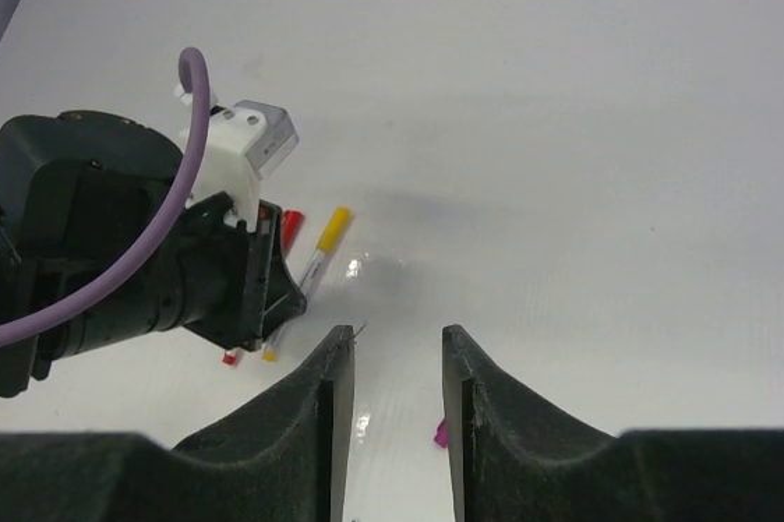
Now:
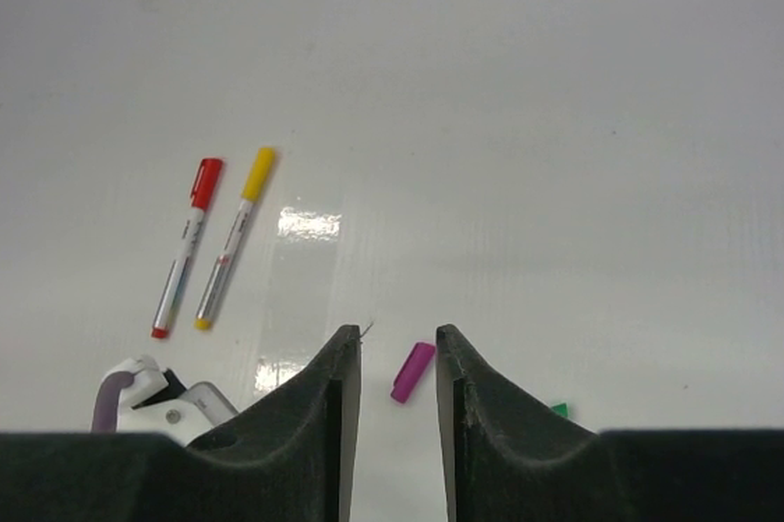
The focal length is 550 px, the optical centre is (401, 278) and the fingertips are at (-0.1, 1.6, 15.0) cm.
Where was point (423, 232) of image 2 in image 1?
[475, 294]
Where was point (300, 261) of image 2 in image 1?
[363, 309]
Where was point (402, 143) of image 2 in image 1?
[462, 214]
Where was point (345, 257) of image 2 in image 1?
[403, 309]
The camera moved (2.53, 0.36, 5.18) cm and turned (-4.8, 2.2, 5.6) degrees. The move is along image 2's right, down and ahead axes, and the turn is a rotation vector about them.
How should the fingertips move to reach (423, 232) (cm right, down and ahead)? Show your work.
In image 1: (475, 294)
Lens distortion: small
Corrected for the turn = (475, 294) rotated by (4.8, -2.2, -5.6) degrees = (453, 242)
Shift in x = 453 - 423 = 30 px
Pixels from centre = 453 - 401 = 52 px
Depth = (focal length * move right - pixels from centre * move ahead) / shift = (550 * 2.53 - 52 * 5.18) / 30 = (1391.5 - 269.36) / 30 = 1122.14 / 30 = 37.4 cm
Right of the camera = (x - centre x) * depth / focal length = (423 - 401) * 37.4 / 550 = 1.5 cm
Down from the camera = (y - centre y) * depth / focal length = (232 - 278) * 37.4 / 550 = -3.1 cm
From the fingertips = (right, down, depth) - fingertips = (1.5, -3.1, 37.4) - (-0.1, 1.6, 15.0) = (1.6, -4.7, 22.4) cm
If I closed now, would that point be between the fingertips? no
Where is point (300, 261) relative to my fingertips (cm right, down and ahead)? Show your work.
In image 1: (363, 309)
Lens distortion: small
Corrected for the turn = (363, 309) rotated by (4.8, -2.2, -5.6) degrees = (343, 268)
Shift in x = 343 - 300 = 43 px
Pixels from centre = 343 - 401 = -58 px
Depth = (focal length * move right - pixels from centre * move ahead) / shift = (550 * 2.53 - (-58) * 5.18) / 43 = (1391.5 - (-300.44)) / 43 = 1691.94 / 43 = 39.3 cm
Right of the camera = (x - centre x) * depth / focal length = (300 - 401) * 39.3 / 550 = -7.2 cm
Down from the camera = (y - centre y) * depth / focal length = (261 - 278) * 39.3 / 550 = -1.2 cm
From the fingertips = (right, down, depth) - fingertips = (-7.2, -1.2, 39.3) - (-0.1, 1.6, 15.0) = (-7.1, -2.8, 24.3) cm
If I closed now, would that point be between the fingertips? no
